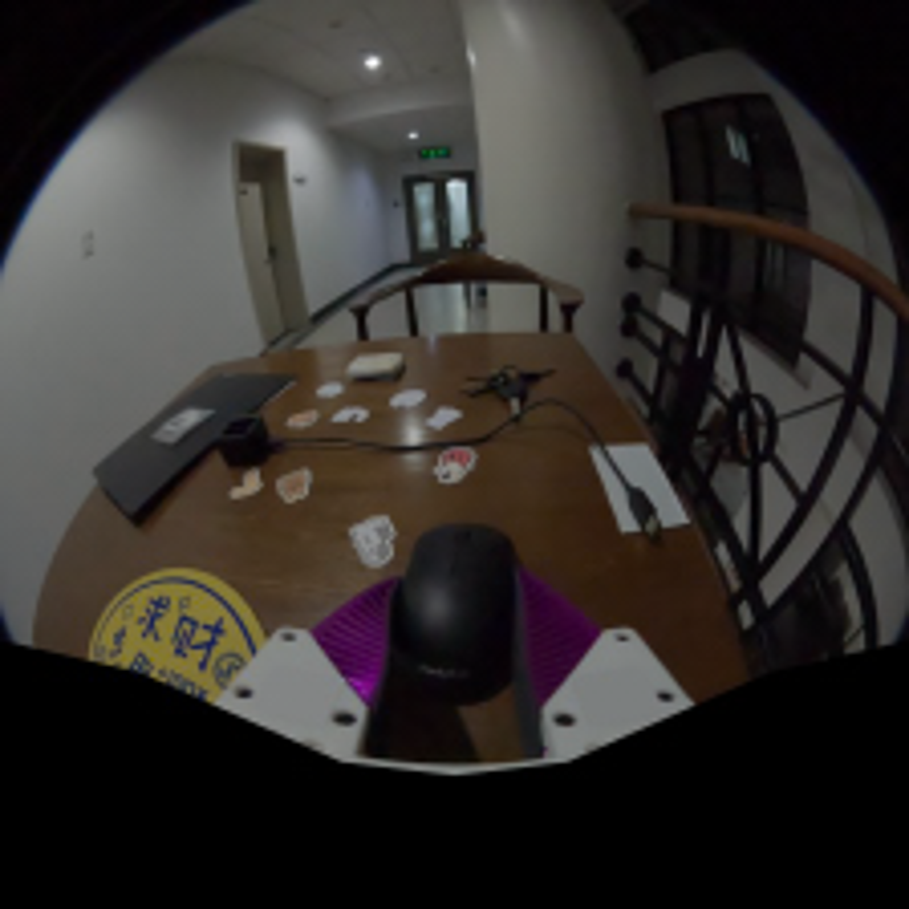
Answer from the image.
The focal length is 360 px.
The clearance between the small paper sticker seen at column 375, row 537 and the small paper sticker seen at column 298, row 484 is 62 millimeters.
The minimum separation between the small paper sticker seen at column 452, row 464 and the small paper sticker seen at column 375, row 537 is 50 millimeters.
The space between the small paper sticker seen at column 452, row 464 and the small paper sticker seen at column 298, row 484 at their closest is 107 millimeters.
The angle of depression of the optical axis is 37 deg.
